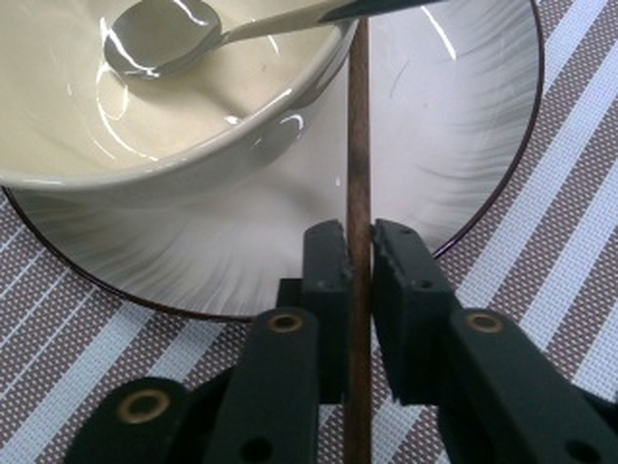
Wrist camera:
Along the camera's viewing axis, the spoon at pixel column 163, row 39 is 0.143m out.
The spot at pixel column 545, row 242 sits 0.145m from the camera.
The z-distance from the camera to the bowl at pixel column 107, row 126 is 0.149m.
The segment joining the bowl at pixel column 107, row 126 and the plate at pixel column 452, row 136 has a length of 0.121m.
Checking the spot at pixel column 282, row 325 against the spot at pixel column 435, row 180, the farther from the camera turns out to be the spot at pixel column 435, row 180.
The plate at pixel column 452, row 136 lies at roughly 0.145m from the camera.
